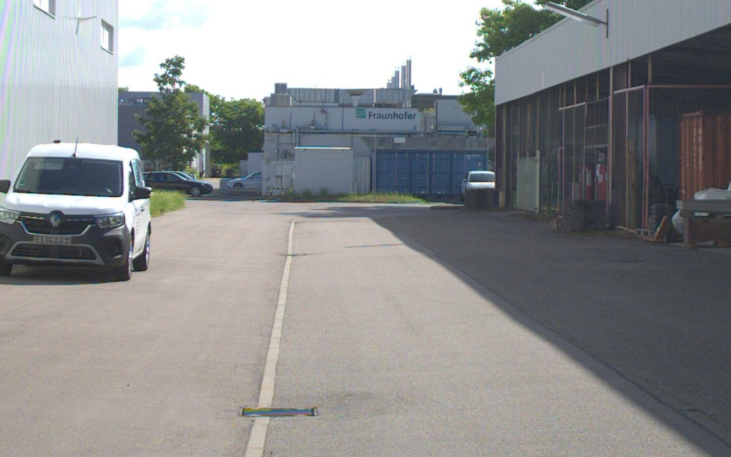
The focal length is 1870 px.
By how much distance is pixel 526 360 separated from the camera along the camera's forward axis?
14.9 meters

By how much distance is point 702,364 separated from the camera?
14.3 meters

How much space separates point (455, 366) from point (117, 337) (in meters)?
3.72

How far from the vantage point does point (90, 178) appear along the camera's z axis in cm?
2618

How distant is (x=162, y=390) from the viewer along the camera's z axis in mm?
13157

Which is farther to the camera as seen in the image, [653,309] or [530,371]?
[653,309]

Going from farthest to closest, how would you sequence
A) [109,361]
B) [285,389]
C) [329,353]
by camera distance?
[329,353] → [109,361] → [285,389]

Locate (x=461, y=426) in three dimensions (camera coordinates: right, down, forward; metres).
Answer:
(0.58, 1.19, 11.31)

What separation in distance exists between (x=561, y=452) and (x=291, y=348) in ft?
21.9

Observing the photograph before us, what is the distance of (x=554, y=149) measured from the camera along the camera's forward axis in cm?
6037

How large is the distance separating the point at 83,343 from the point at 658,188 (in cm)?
2865

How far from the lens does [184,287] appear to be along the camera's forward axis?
78.0ft

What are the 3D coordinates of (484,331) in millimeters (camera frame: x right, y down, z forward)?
(1124, 963, 17667)

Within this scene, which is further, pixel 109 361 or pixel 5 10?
pixel 5 10

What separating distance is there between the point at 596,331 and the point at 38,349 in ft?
17.0

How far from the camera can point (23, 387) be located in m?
13.1

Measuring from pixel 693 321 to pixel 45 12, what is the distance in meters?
31.9

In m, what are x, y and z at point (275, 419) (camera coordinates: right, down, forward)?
(-0.58, 1.22, 12.02)

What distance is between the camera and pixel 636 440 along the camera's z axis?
415 inches

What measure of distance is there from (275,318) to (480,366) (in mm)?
5097

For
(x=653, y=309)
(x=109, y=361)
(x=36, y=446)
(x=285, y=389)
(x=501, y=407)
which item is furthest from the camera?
(x=653, y=309)

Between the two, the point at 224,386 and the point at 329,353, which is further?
the point at 329,353

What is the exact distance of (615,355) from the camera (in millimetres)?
15137
